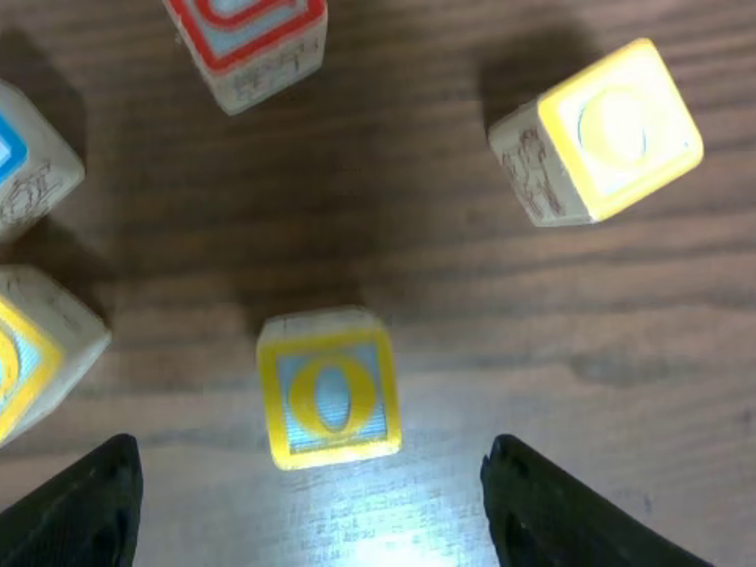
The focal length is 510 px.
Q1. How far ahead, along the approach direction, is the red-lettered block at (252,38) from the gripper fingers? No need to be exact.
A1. Projected onto the approach axis, the distance from the fingertips to the red-lettered block at (252,38) comes to 5 cm.

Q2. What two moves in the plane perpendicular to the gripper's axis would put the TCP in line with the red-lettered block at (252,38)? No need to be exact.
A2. To center the red-lettered block at (252,38) on the tool axis, the gripper moves 1 cm left and 7 cm up.

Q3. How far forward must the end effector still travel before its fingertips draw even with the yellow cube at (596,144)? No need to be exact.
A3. In the pointing direction, the distance still to close between the jaws and the yellow cube at (596,144) is 4 cm.

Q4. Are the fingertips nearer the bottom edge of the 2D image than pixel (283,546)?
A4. No.

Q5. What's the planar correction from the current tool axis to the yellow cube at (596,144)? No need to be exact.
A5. To line the gripper up with the yellow cube at (596,144) in its own frame, it should move 6 cm right and 5 cm up.

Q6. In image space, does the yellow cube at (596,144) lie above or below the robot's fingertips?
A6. In the photo, the yellow cube at (596,144) is above the robot's fingertips.

